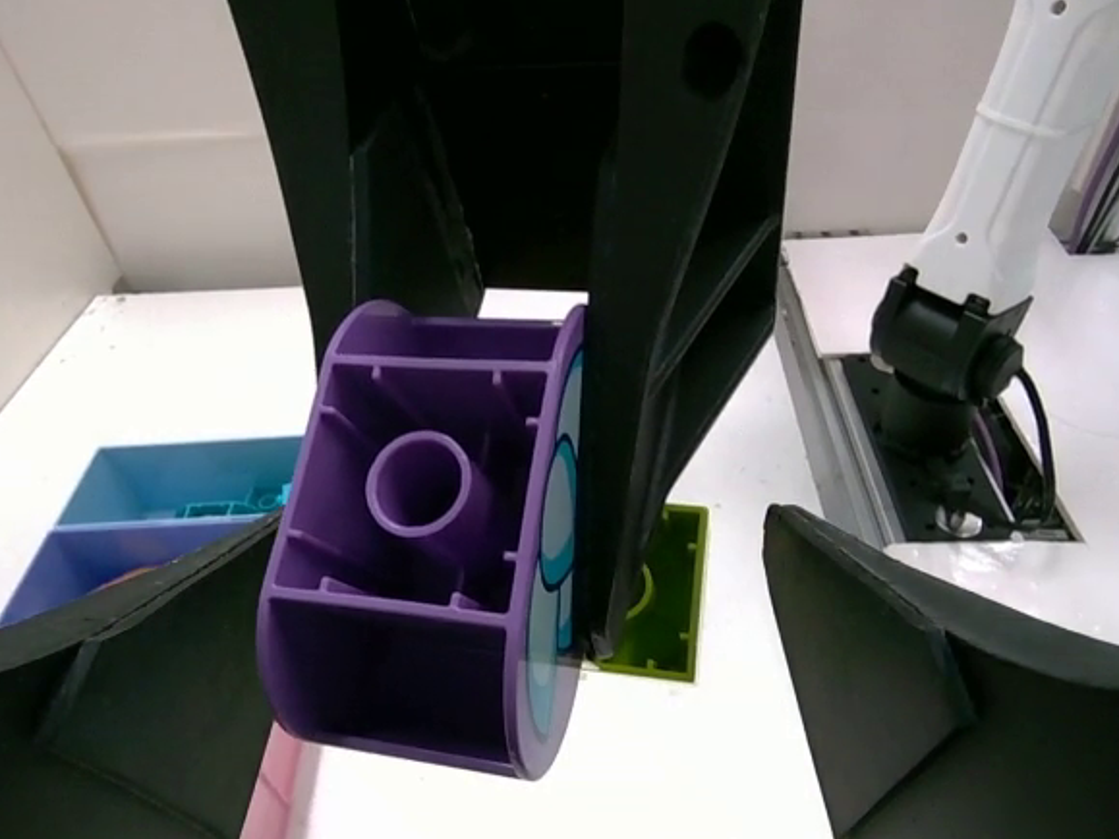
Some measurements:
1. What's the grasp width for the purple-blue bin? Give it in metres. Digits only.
0.036
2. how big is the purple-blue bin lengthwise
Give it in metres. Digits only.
0.061
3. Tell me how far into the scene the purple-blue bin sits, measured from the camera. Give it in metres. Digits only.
0.095
